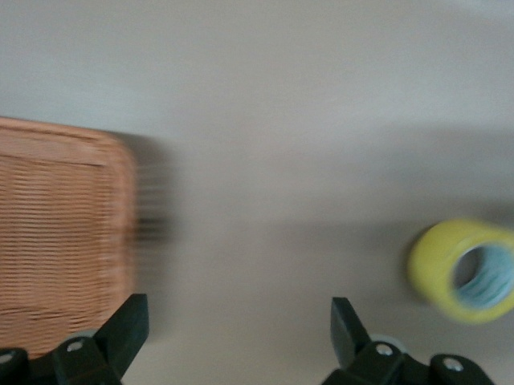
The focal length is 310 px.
In a sideways sweep starting at the far right edge of the camera view, does the gripper line up with the tape after or before its current spot? before
Coming at the tape from the side nearest the gripper: is that from the right or left in the image? left
